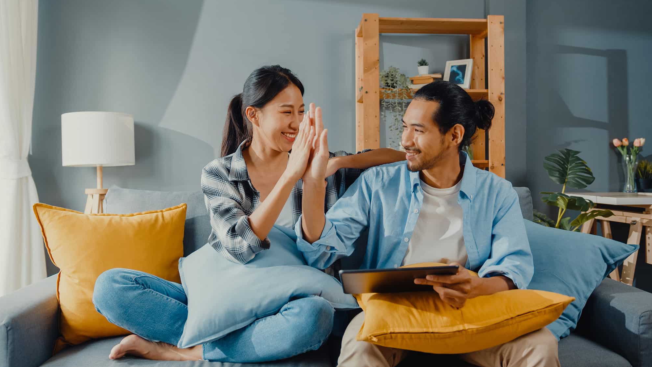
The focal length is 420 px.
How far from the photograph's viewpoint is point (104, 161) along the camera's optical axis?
2683mm

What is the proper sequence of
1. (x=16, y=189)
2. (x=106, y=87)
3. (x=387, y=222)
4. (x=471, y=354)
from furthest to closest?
1. (x=106, y=87)
2. (x=16, y=189)
3. (x=387, y=222)
4. (x=471, y=354)

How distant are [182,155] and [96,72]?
0.87 m

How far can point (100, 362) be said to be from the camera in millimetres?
1205

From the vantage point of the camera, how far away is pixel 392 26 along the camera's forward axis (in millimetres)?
3113

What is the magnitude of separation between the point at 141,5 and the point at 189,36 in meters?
0.41

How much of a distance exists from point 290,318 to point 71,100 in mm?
2826

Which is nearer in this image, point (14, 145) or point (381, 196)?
point (381, 196)

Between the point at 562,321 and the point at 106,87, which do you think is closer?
the point at 562,321

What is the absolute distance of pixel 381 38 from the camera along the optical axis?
133 inches

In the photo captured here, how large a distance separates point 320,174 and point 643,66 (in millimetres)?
3588

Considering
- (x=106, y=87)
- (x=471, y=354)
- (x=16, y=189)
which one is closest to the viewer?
(x=471, y=354)

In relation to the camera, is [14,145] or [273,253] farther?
[14,145]

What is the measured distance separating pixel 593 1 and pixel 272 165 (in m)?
3.37

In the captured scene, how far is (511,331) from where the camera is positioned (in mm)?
1056

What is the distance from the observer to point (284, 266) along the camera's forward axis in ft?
4.24

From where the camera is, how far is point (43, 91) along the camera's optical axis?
308cm

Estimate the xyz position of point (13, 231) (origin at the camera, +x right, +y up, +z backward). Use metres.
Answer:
(-1.91, -0.29, -2.57)

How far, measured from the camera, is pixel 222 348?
3.92 feet

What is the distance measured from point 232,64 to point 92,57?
1.02 metres

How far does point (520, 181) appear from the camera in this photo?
11.3 ft

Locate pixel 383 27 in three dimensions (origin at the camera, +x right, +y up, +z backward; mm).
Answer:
(428, 1159, -3138)

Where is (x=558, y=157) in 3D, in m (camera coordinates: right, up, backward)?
(1.68, 0.19, -3.06)
